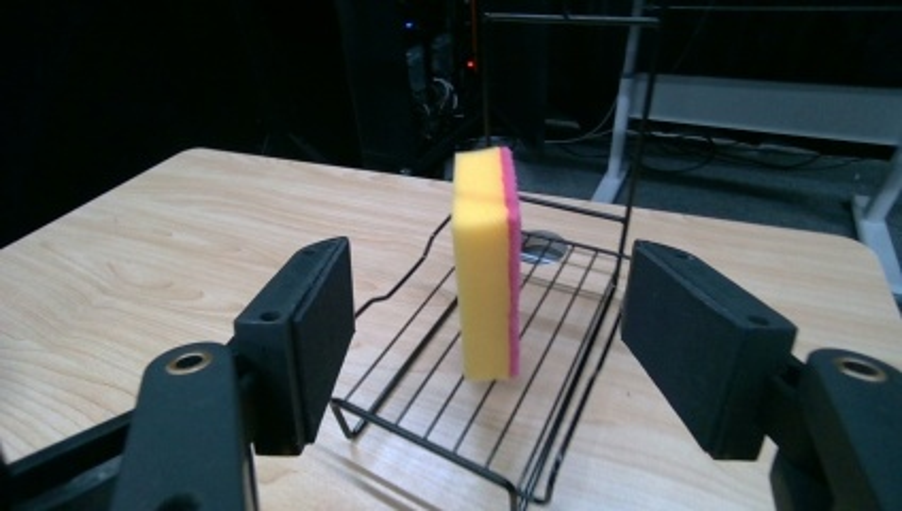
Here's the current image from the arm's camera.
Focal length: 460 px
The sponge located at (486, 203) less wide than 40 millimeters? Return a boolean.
True
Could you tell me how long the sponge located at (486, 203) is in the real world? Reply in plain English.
Taking its longest dimension, the sponge located at (486, 203) measures about 124 millimeters.
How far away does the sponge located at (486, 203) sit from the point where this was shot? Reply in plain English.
Measured from the camera, the sponge located at (486, 203) is 205 millimeters away.
